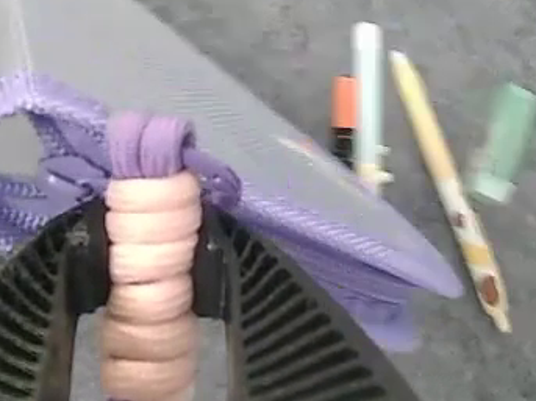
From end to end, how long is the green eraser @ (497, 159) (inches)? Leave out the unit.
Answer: 2.3
